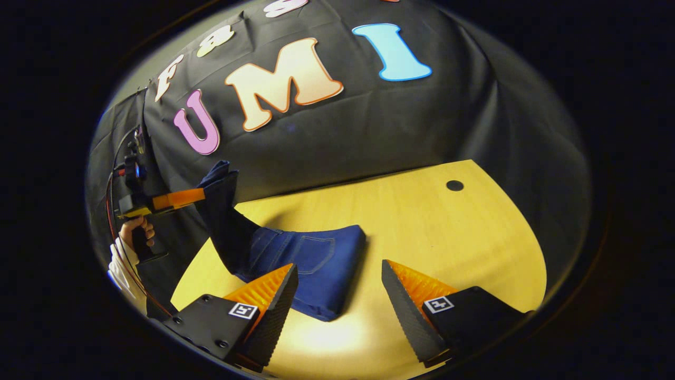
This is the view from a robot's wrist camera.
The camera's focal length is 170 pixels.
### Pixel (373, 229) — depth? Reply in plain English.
Roughly 42 cm.

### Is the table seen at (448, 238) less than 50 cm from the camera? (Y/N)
Y

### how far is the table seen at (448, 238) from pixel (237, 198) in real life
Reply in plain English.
About 90 cm, straight-line.

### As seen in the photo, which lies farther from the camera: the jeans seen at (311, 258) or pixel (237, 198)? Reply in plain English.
I think pixel (237, 198).

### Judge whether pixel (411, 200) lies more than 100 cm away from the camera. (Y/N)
N

